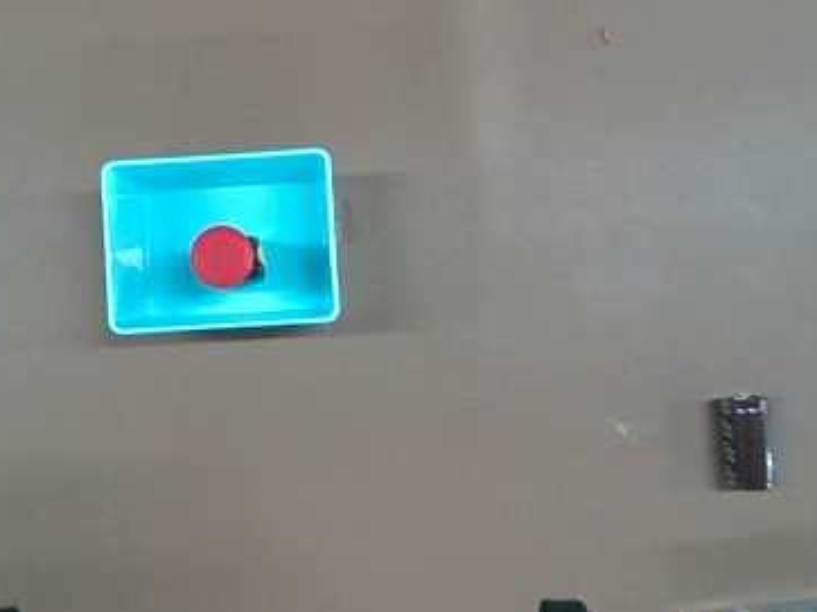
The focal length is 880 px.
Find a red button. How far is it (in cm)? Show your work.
Location: (222, 256)
Opposite edges: (190, 257), (256, 257)
Span in the image = 256 - 190 = 66 px
Real span ≈ 4.0 cm
Depth = focal length * real span / span in the image = 880 * 4.0 / 66 = 53.3 cm
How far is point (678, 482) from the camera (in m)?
0.603
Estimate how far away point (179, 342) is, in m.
0.612
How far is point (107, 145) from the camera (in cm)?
61.8
